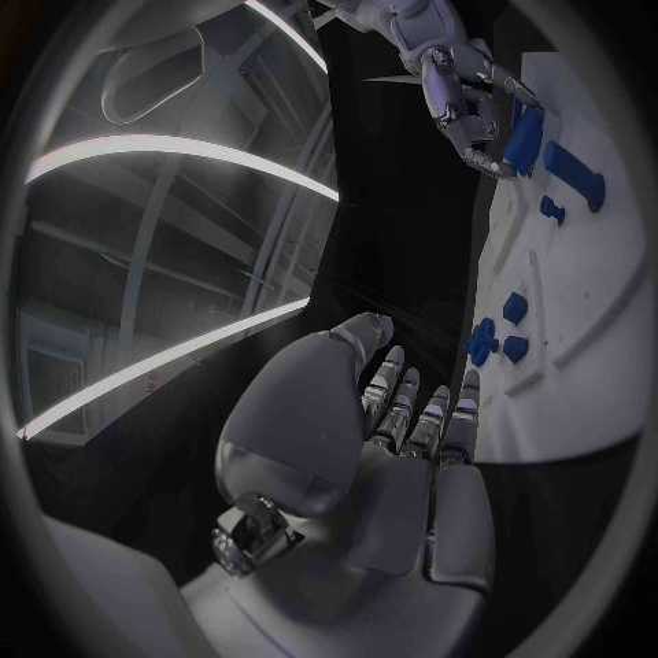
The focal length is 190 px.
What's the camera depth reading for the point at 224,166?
1.61 meters.
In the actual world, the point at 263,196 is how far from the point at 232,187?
0.41 meters.
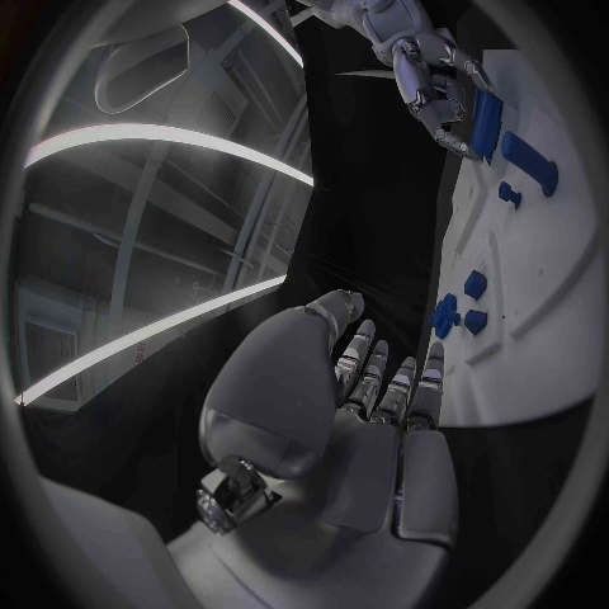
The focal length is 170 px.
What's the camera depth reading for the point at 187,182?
1.57 meters.
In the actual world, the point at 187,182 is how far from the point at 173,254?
0.73 meters.
